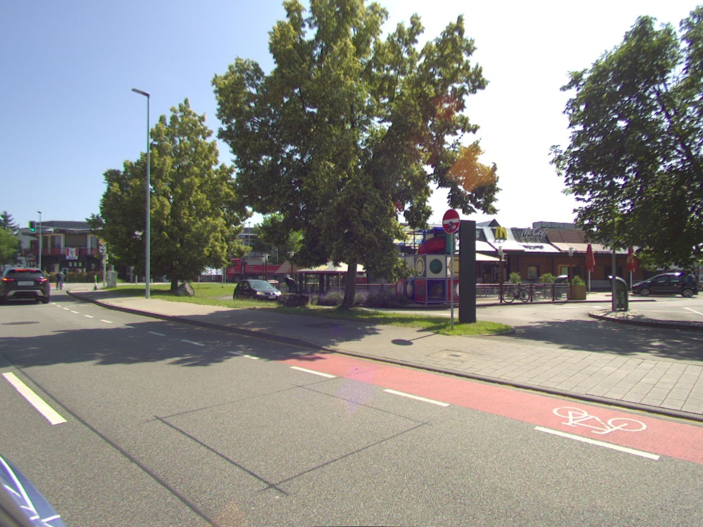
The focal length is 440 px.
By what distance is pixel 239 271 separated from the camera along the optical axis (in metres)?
61.0

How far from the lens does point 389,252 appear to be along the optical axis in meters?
11.2

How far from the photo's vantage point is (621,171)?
13.3m

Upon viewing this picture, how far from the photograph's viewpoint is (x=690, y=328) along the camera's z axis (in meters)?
13.6

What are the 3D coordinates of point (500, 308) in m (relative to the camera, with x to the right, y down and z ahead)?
(7.17, 2.11, 20.84)

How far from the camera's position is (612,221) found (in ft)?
53.8

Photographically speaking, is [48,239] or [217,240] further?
[48,239]

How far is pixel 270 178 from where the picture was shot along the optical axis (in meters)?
12.9

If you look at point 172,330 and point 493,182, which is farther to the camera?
point 493,182

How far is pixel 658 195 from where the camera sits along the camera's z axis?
13.4 m

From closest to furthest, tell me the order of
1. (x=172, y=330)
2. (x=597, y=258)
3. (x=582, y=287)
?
1. (x=172, y=330)
2. (x=582, y=287)
3. (x=597, y=258)

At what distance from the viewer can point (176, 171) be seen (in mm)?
30439

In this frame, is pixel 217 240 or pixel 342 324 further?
pixel 217 240

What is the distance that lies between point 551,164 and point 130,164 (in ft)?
81.6

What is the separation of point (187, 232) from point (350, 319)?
700 inches

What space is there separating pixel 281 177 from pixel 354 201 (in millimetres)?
3124

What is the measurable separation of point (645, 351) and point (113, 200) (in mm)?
26997

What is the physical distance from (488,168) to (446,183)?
1.43 m

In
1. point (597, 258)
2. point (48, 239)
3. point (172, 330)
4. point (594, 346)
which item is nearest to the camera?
point (594, 346)

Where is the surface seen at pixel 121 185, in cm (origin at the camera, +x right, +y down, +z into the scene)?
(-1464, -484, 2836)

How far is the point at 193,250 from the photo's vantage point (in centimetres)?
2634

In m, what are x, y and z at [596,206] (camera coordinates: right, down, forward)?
(9.26, -2.11, 16.29)

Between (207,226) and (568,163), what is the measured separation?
20111 mm
